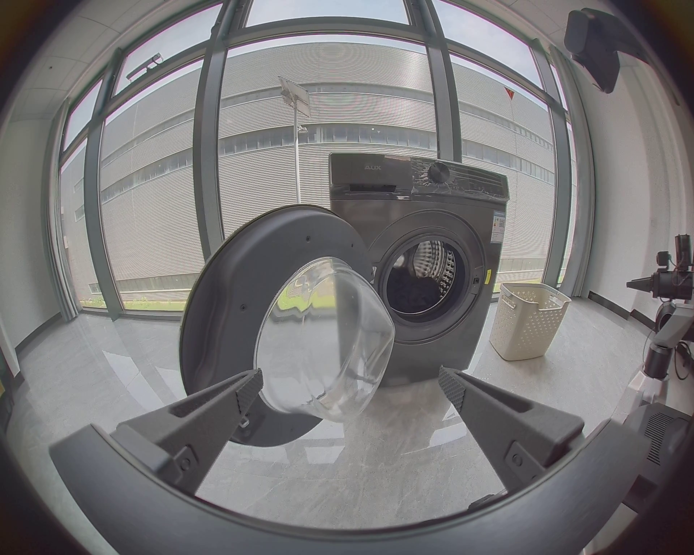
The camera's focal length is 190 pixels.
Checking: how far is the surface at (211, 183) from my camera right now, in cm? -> About 88.9cm.
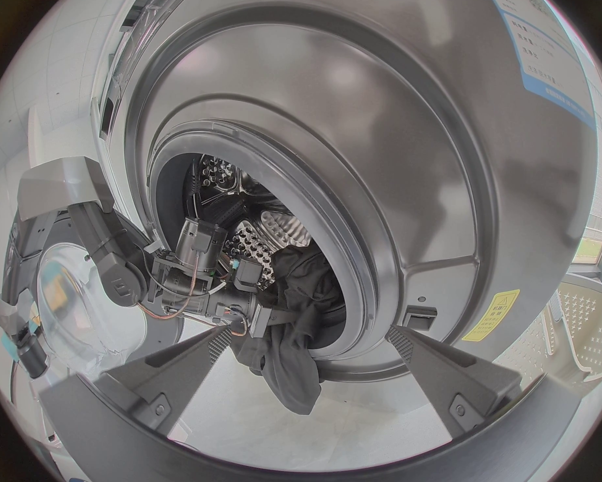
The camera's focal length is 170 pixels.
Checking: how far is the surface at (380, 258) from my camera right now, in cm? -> About 9.0cm.
